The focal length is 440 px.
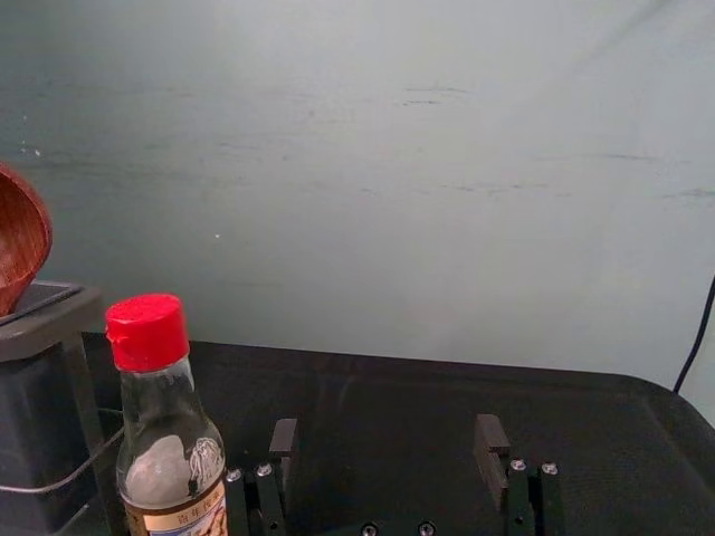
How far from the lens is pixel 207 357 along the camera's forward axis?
477 mm

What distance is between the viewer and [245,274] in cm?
81.0

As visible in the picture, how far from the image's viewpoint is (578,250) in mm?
718

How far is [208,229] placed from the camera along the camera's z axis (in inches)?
31.07

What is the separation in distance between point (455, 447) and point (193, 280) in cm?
62.2

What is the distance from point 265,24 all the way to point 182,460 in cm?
65.5

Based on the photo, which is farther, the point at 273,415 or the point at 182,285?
the point at 182,285

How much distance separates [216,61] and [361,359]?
1.721 feet

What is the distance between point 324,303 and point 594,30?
0.59m

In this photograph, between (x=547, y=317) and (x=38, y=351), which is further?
(x=547, y=317)

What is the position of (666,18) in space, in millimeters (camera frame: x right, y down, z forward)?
(421, -341, 593)

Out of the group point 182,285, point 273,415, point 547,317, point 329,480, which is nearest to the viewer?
point 329,480

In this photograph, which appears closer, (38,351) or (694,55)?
(38,351)

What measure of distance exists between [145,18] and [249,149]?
24.9 cm

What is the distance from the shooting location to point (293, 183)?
0.74 meters

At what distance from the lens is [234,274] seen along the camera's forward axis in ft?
2.67

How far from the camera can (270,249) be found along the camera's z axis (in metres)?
0.79

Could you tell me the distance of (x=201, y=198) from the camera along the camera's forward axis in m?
0.77

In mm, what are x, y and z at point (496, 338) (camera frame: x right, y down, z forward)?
(252, 126, 792)

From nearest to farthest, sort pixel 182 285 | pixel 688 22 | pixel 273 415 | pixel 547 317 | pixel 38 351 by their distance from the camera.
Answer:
pixel 38 351 → pixel 273 415 → pixel 688 22 → pixel 547 317 → pixel 182 285

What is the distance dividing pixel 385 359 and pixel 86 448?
0.30 meters

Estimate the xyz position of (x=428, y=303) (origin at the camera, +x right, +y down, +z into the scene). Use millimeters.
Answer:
(128, 61, 784)

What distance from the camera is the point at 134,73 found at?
0.71 m
